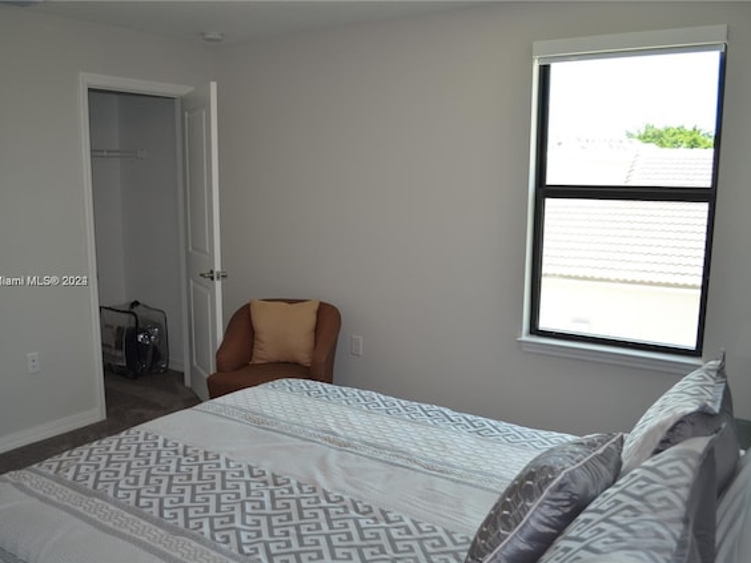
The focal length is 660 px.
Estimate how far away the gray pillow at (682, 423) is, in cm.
139.6
